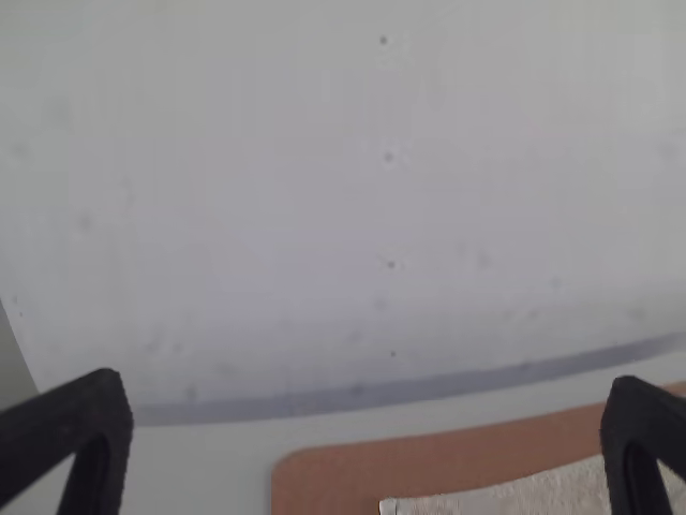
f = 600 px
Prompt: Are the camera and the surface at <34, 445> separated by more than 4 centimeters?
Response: Yes.

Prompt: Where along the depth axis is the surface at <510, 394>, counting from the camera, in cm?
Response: 55.2

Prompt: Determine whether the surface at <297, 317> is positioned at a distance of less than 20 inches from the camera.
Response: No.

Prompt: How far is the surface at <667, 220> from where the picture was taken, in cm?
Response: 81.4

